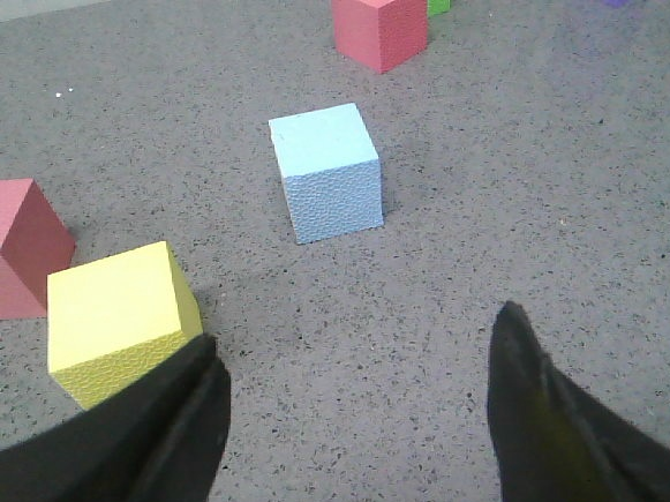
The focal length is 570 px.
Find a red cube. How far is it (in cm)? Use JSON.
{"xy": [381, 34], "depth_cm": 47.9}
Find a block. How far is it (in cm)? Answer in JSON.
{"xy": [123, 312], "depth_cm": 27.3}
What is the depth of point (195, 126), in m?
0.472
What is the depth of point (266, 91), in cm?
49.9
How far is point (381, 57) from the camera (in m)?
0.494
